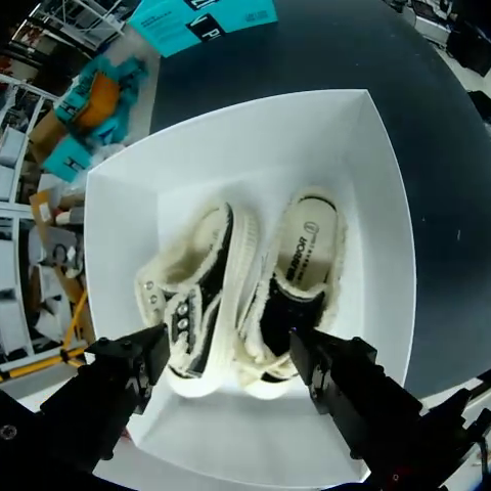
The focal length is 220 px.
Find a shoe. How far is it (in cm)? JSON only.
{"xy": [187, 288], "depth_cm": 19.3}
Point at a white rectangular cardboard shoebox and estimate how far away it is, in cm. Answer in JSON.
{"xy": [254, 152], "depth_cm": 22.5}
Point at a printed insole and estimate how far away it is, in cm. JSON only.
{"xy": [198, 244], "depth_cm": 27.3}
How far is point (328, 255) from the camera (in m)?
0.221
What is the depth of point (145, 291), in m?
0.228
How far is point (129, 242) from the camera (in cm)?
27.3
